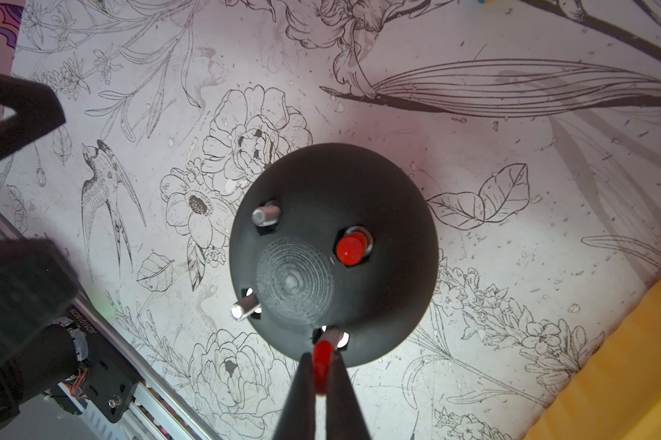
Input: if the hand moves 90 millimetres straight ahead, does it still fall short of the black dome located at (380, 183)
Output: no
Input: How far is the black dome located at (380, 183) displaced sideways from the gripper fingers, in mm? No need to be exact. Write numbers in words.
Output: right: twenty-seven millimetres
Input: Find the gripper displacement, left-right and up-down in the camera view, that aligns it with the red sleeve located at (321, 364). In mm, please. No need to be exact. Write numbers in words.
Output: right: zero millimetres, up: four millimetres
